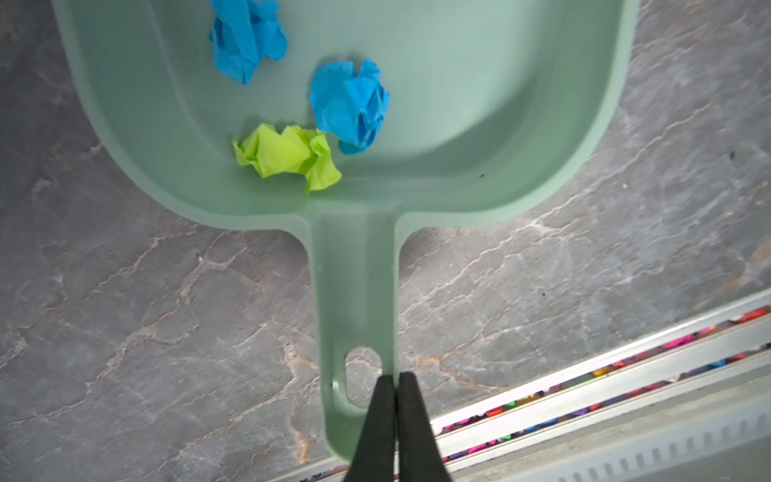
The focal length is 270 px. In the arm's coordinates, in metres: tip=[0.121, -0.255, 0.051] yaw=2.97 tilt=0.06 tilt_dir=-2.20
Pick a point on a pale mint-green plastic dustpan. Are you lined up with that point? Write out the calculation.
Pale mint-green plastic dustpan: at (502, 79)
Where the gripper would land: (384, 307)
Offset right in the image ≈ 0.041 m
Offset up in the image ≈ 0.094 m
Image right, in the arm's axes = (cos(yaw), sin(yaw)) = (cos(2.97), sin(2.97)) = (-0.985, 0.171)
Image up, in the arm's axes = (-sin(yaw), cos(yaw)) = (-0.171, -0.985)
Move = offset right · image right + offset up · image up = 0.041 · (-0.985, 0.171) + 0.094 · (-0.171, -0.985) = (-0.056, -0.086) m
Goal = tip + move = (0.121, -0.255) + (-0.056, -0.086) = (0.065, -0.341) m
Distance to move = √((-0.056)² + (-0.086)²) = 0.103 m
Lined up (within 0.02 m)? 0.103 ≥ 0.02, so no
